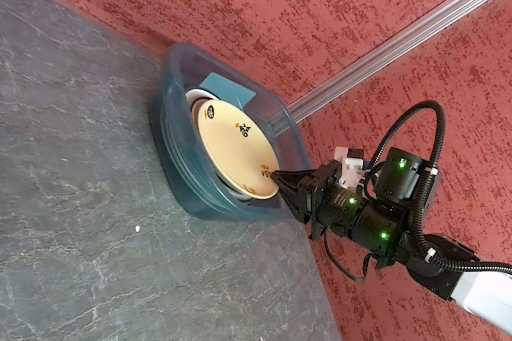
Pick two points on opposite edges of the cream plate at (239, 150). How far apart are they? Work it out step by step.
Actual size ≈ 16.3 cm
Endpoints: (212, 99), (266, 198)
Size in the image = √((266 − 212)² + (198 − 99)²) = 113 px
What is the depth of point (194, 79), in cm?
56.4
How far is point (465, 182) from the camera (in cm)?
75.6
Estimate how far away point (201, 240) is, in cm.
51.1
